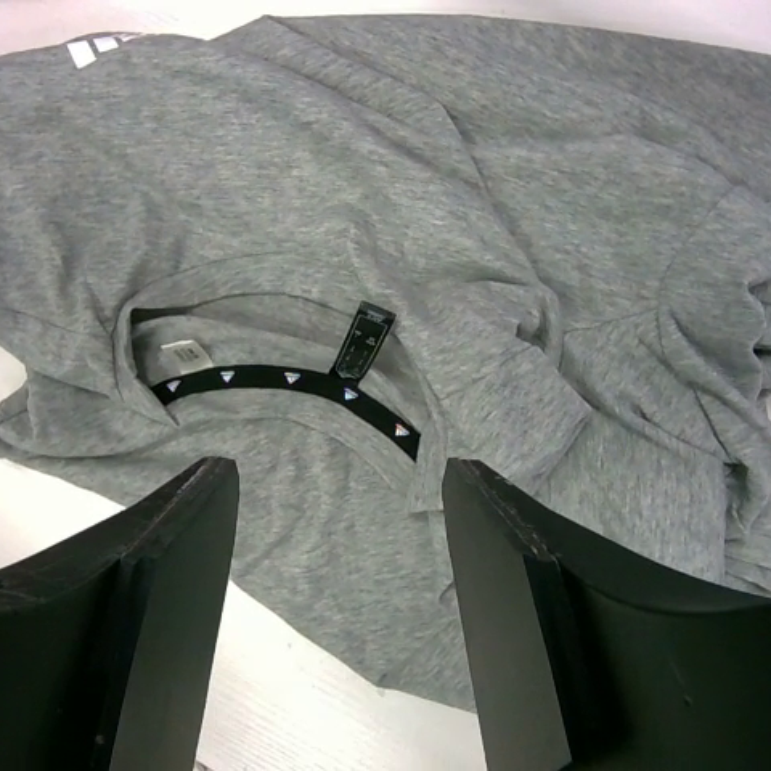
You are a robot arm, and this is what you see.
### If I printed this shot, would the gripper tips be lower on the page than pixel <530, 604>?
No

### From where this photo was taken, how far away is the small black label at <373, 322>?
27.4 cm

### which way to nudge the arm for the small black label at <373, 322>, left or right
Right

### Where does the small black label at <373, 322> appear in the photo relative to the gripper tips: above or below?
Above

